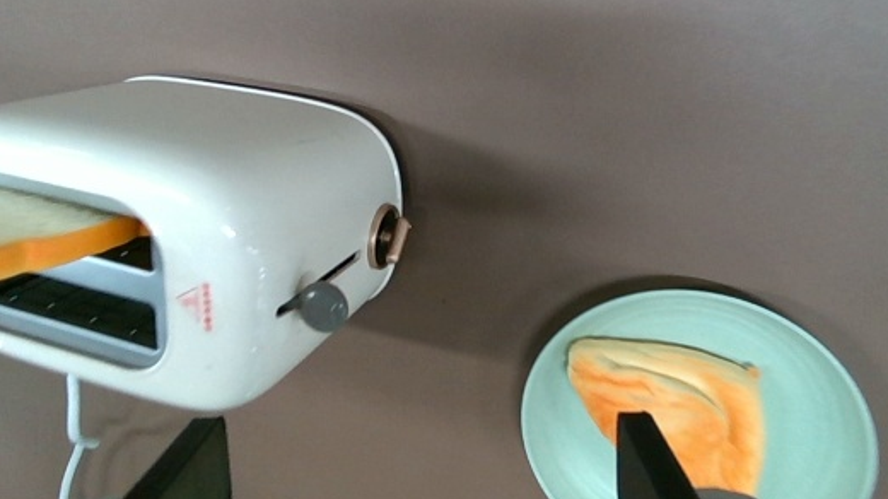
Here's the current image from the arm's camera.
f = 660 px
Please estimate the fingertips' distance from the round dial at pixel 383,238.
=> 23.7 centimetres
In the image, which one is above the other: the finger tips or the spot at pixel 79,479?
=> the finger tips
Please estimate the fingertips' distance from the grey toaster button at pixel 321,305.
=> 14.6 centimetres
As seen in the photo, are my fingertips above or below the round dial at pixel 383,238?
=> below
